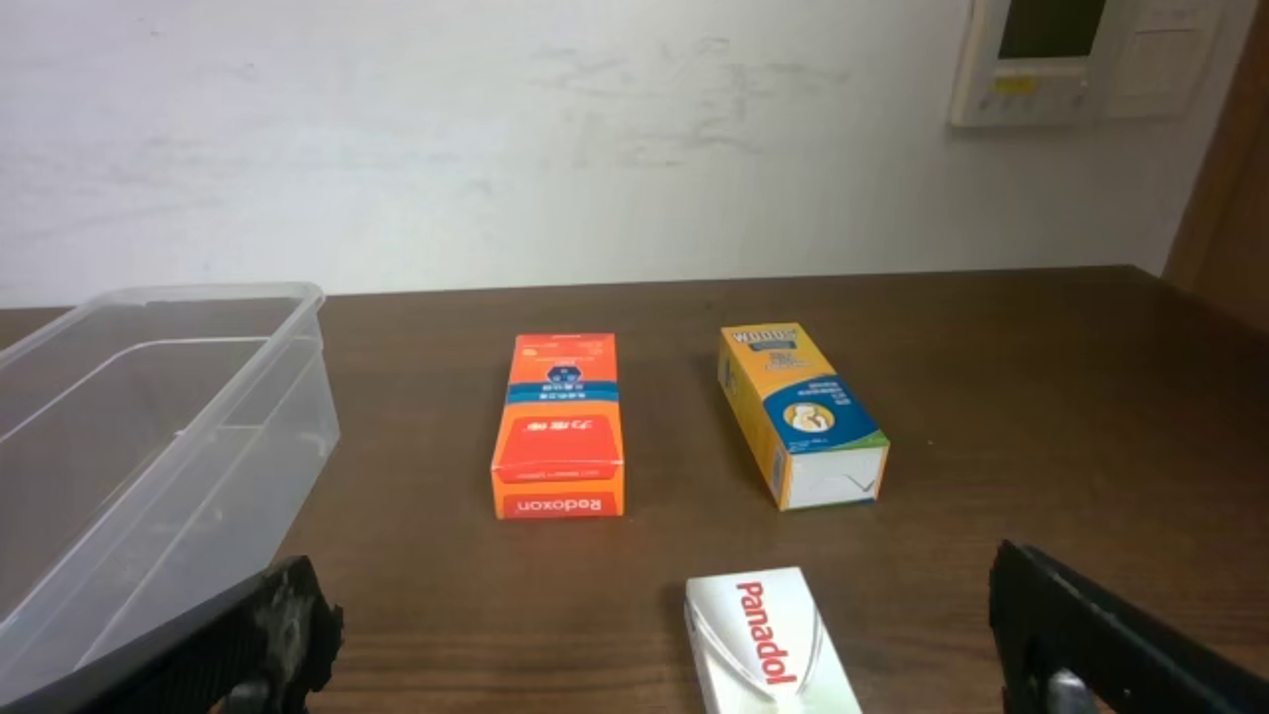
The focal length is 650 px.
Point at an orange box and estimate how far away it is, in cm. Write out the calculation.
Pixel: (558, 455)
Endpoints: (501, 427), (620, 424)
Size in the image = √((620 - 501)² + (427 - 424)²) = 119 px
True size ≈ 6.6 cm
Distance = focal length × true size / size in the image = 650 × 6.6 / 119 = 36.1 cm
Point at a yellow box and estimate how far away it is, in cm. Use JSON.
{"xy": [817, 439], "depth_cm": 33.9}
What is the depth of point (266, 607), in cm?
8.1
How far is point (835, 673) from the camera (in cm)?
24.3
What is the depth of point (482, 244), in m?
0.602
